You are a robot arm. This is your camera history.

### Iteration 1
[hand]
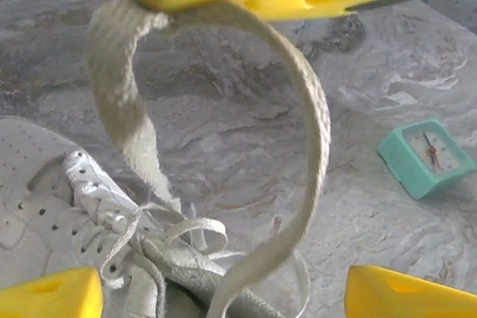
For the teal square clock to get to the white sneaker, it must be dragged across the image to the left.
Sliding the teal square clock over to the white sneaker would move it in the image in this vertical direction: down.
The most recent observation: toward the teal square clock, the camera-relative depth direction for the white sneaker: farther

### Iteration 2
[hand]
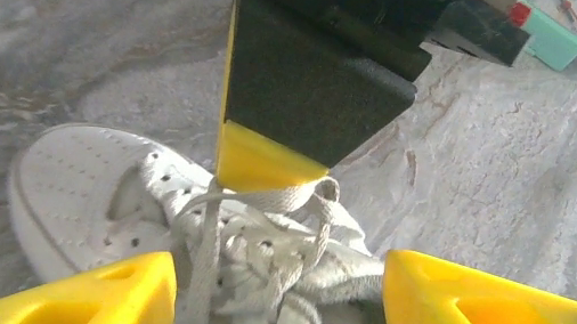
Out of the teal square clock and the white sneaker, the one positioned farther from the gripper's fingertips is the teal square clock.
